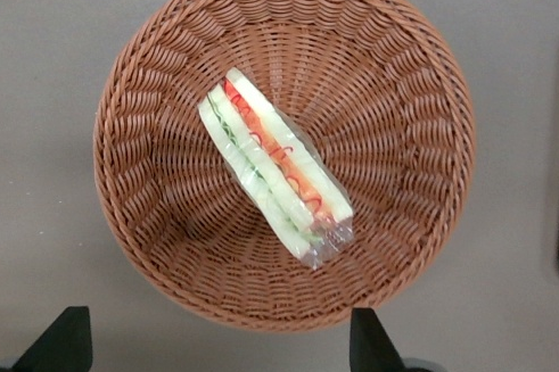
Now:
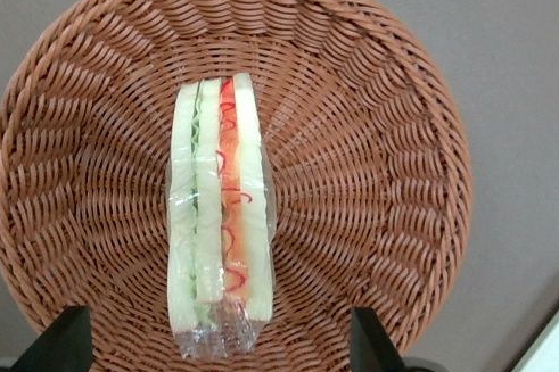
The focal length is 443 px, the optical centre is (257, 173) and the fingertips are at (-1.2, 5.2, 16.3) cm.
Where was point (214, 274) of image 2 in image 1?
[299, 208]
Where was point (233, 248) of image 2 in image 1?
[301, 186]
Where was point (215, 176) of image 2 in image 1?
[260, 150]
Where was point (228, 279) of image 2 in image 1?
[310, 206]
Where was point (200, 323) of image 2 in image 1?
[311, 243]
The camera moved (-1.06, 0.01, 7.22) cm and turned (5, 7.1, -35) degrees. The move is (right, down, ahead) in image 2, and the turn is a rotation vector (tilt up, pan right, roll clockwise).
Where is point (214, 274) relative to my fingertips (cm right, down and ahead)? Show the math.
Match in image 1: (299, 208)
Lens distortion: small
With the camera's turn undone = (299, 208) rotated by (-5, -7.1, 35) degrees = (208, 247)
Disparity in y = 247 - 274 = -27 px
Pixels from centre = 247 - 173 = 74 px
Depth = (focal length * move down - pixels from centre * move ahead) / disparity = (443 * 0.01 - 74 * 7.22) / (-27) = (4.43 - 534.28) / (-27) = -529.85 / (-27) = 19.6 cm
Right of the camera = (x - centre x) * depth / focal length = (214 - 257) * 19.6 / 443 = -1.9 cm
Down from the camera = (y - centre y) * depth / focal length = (274 - 173) * 19.6 / 443 = 4.5 cm
From the fingertips = (right, down, depth) - fingertips = (-1.9, 4.5, 19.6) - (-1.2, 5.2, 16.3) = (-0.7, -0.7, 3.3) cm
Between the fingers? no
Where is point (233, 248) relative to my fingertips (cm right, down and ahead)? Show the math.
Match in image 1: (301, 186)
Lens distortion: small
With the camera's turn undone = (301, 186) rotated by (-5, -7.1, 35) degrees = (222, 229)
Disparity in y = 229 - 248 = -19 px
Pixels from centre = 229 - 173 = 56 px
Depth = (focal length * move down - pixels from centre * move ahead) / disparity = (443 * 0.01 - 56 * 7.22) / (-19) = (4.43 - 404.32) / (-19) = -399.89 / (-19) = 21.0 cm
Right of the camera = (x - centre x) * depth / focal length = (233 - 257) * 21.0 / 443 = -1.1 cm
Down from the camera = (y - centre y) * depth / focal length = (248 - 173) * 21.0 / 443 = 3.6 cm
From the fingertips = (right, down, depth) - fingertips = (-1.1, 3.6, 21.0) - (-1.2, 5.2, 16.3) = (0.1, -1.6, 4.7) cm
Between the fingers? no
